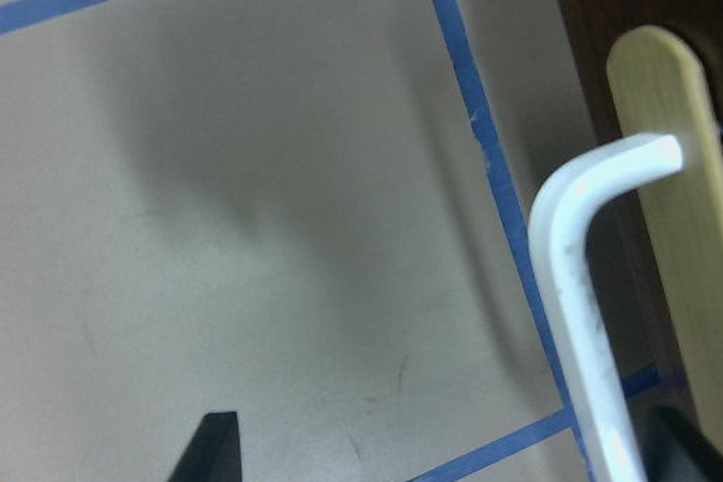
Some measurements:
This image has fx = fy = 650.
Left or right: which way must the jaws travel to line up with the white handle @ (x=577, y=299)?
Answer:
I'm going with right.
